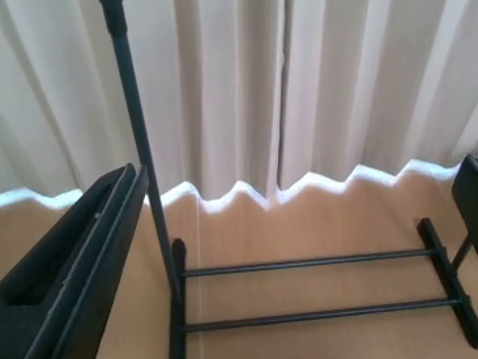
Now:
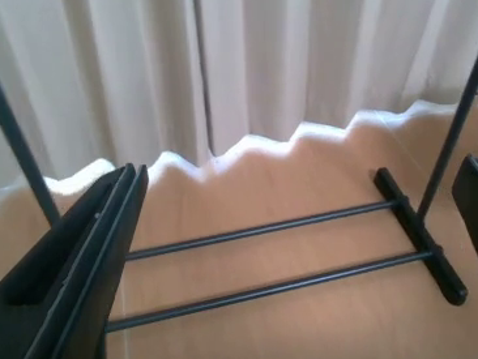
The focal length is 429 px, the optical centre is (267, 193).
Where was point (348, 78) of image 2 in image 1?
[404, 137]
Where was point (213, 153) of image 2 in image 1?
[280, 187]
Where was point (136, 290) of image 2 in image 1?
[210, 301]
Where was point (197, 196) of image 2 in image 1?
[263, 224]
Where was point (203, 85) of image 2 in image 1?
[280, 136]
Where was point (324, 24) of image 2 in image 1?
[388, 91]
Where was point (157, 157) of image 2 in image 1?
[233, 185]
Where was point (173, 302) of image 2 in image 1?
[238, 315]
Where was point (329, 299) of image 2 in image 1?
[367, 330]
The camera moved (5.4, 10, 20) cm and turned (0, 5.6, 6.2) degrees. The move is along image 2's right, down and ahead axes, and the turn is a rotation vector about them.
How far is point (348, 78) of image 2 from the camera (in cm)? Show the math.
Same point in image 1: (404, 137)
Lens distortion: small
Corrected for the turn = (404, 137) rotated by (0, -5.6, -6.2) degrees = (353, 127)
Disparity in y = 127 - 78 = 49 px
Pixels from centre = 127 - 193 = -66 px
Depth = (focal length × move down - pixels from centre × move ahead) / disparity = (429 × 10 - (-66) × 20) / 49 = (4290 - (-1320)) / 49 = 5610 / 49 = 114.5 cm
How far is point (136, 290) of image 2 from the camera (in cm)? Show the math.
Same point in image 1: (210, 301)
Lens distortion: small
Corrected for the turn = (210, 301) rotated by (0, -5.6, -6.2) degrees = (179, 311)
Disparity in x = 179 - 136 = 43 px
Pixels from centre = 179 - 267 = -88 px
Depth = (focal length × move right - pixels from centre × move ahead) / disparity = (429 × 5.4 - (-88) × 20) / 43 = (2316.6 - (-1760)) / 43 = 4076.6 / 43 = 94.8 cm
